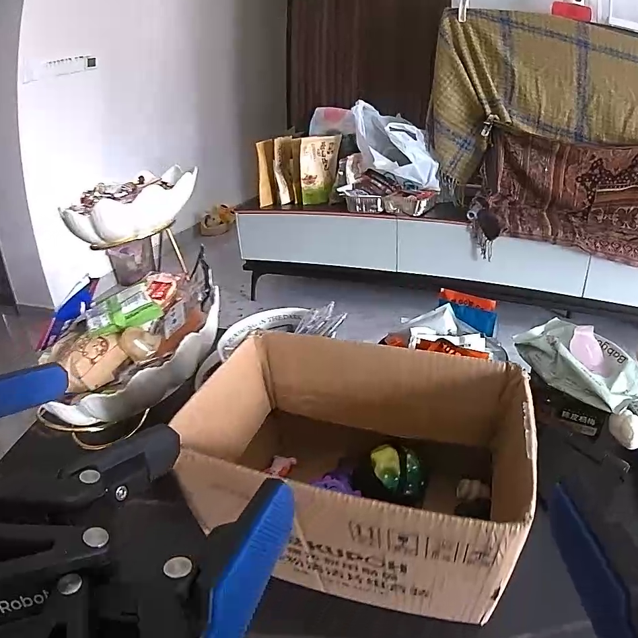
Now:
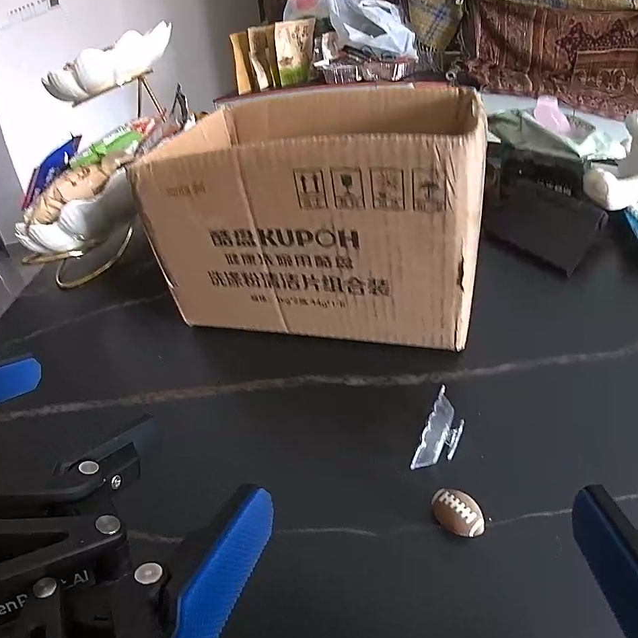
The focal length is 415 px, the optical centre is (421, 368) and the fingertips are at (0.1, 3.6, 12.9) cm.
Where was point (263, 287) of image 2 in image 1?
[306, 567]
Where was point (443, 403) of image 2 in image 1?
out of view
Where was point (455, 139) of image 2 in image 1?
[513, 526]
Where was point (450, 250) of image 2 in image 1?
[490, 584]
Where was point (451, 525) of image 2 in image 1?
out of view
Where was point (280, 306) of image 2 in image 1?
[321, 580]
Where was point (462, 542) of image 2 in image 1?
out of view
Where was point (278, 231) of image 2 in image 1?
[328, 547]
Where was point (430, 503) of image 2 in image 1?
out of view
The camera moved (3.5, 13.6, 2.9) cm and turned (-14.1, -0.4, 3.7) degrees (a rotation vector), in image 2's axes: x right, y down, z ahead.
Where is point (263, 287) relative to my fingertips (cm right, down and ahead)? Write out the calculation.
In image 1: (306, 567)
Lens distortion: too large to triangulate
Depth: about 26.7 cm
Right of the camera: about -10.9 cm
Down from the camera: about -5.6 cm
From the fingertips = (right, down, depth) - fingertips = (-10.9, -5.6, 26.7) - (0.1, 3.6, 12.9) = (-11.0, -9.2, 13.8) cm
Between the fingers? no
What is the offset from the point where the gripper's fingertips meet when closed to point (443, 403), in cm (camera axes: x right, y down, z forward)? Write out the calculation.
In image 1: out of view, so can't triangulate
Depth: about 26.3 cm
Right of the camera = (x - centre x) * depth / focal length = (443 - 421) * 26.3 / 415 = 1.4 cm
Down from the camera = (y - centre y) * depth / focal length = (403 - 368) * 26.3 / 415 = 2.2 cm
From the fingertips = (right, down, depth) - fingertips = (1.4, 2.2, 26.3) - (0.1, 3.6, 12.9) = (1.3, -1.4, 13.4) cm
Between the fingers? no
